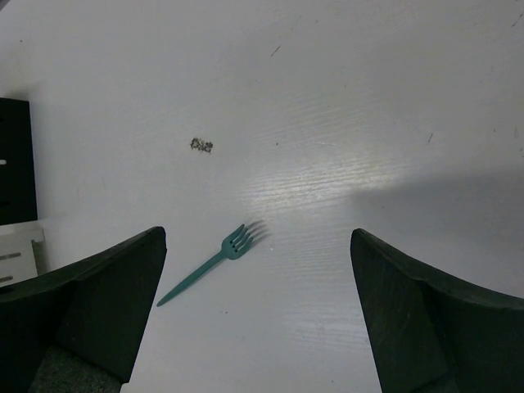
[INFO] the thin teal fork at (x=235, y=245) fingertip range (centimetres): 16.2
